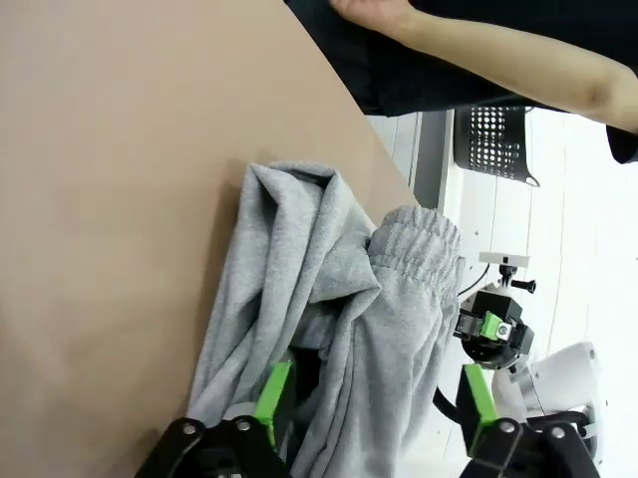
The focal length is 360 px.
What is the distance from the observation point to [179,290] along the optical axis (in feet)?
0.39

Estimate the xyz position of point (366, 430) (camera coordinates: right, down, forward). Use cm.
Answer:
(2.1, 8.3, 14.4)

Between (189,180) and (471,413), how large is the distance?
0.12 metres

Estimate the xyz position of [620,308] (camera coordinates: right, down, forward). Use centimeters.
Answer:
(152.6, 32.3, 133.4)

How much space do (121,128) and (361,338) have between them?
0.13 metres

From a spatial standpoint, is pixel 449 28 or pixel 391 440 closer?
pixel 391 440

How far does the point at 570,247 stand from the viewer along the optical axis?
1462 millimetres

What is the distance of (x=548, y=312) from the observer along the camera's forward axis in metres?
1.48

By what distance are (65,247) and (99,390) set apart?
0.150 ft

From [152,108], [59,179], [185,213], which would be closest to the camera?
[59,179]

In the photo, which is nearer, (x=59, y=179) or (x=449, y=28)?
(x=59, y=179)

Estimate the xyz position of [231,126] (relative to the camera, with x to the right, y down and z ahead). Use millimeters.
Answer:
(-33, -45, 130)

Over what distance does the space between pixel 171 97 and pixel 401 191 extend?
29.8 centimetres

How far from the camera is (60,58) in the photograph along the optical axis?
0.07 m

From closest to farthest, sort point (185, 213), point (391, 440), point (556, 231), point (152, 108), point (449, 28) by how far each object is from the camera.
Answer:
point (152, 108) < point (185, 213) < point (391, 440) < point (449, 28) < point (556, 231)

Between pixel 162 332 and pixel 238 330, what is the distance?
0.03 metres

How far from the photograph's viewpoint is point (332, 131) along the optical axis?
208 millimetres

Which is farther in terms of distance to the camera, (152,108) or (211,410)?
(211,410)

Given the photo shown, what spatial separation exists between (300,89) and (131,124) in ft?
0.33

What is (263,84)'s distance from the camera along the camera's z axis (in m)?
0.14

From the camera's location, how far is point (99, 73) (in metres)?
0.08

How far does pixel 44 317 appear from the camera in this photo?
0.241 feet

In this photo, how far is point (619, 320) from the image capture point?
133.1 cm
